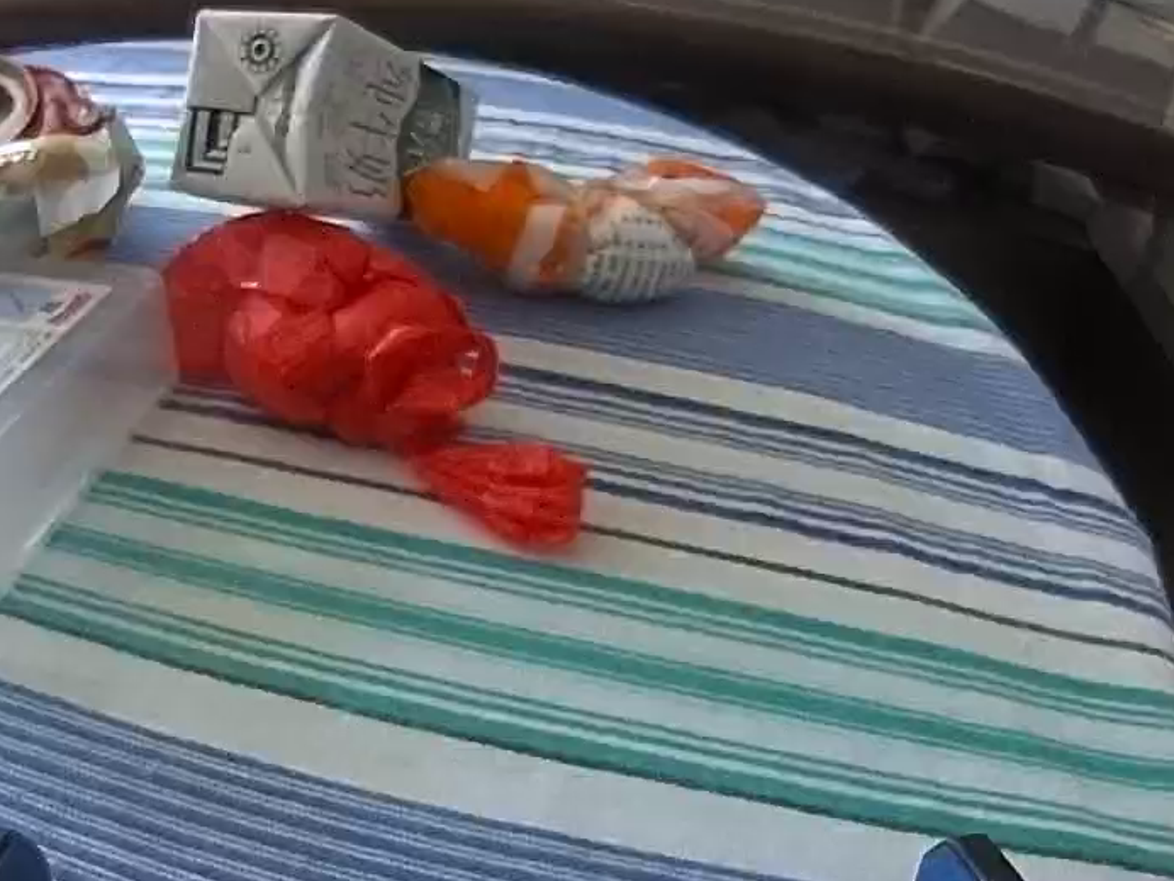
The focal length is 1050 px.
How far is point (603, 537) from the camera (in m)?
0.221
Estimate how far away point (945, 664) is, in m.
0.197
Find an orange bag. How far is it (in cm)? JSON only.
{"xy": [631, 235], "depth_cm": 28.2}
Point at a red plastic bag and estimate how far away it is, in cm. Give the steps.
Pixel: (292, 311)
Edge pixels: (349, 442), (430, 279)
Size in the image = sqrt((430 - 349)**2 + (442 - 279)**2) = 182 px
Physical size ~ 4.1 cm
Distance from the camera = focal length * physical size / size in the image = 1050 * 4.1 / 182 = 23.7 cm
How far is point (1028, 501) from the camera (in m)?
0.242
